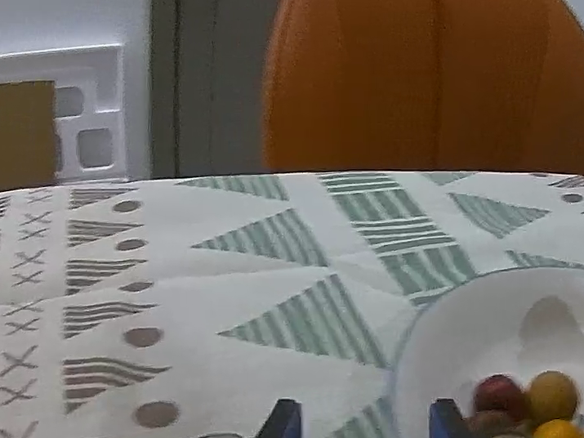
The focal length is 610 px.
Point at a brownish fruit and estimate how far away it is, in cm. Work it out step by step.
Location: (499, 393)
Opposite edges: (474, 390), (527, 401)
Size in the image = sqrt((527 - 474)^2 + (401 - 390)^2) = 54 px
Physical size: about 2.3 cm
Depth = focal length * physical size / size in the image = 610 * 2.3 / 54 = 26.0 cm
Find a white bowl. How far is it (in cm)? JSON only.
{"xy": [518, 323], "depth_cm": 28.8}
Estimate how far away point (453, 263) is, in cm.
36.2
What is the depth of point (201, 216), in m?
0.37
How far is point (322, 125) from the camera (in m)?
0.59
